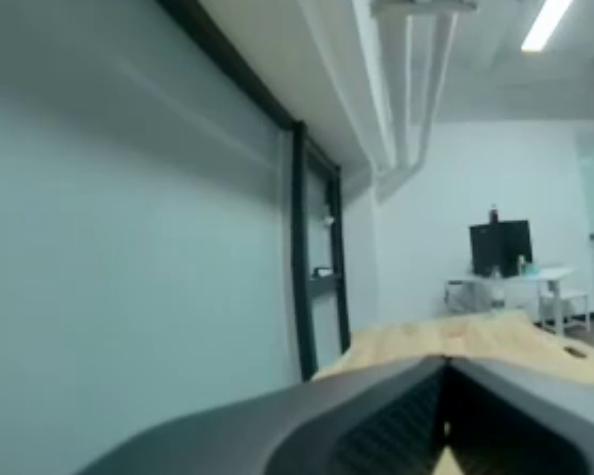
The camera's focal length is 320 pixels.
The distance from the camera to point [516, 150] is 3.3 meters.
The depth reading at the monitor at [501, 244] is 2.4 meters.
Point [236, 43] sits 1.1 meters from the camera.
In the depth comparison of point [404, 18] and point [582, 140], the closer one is point [404, 18].
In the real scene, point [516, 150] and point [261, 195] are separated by 3.4 meters, point to point.
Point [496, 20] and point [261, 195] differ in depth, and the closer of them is point [261, 195].
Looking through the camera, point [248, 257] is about 1.4 meters away.
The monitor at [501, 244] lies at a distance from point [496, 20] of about 2.6 meters.
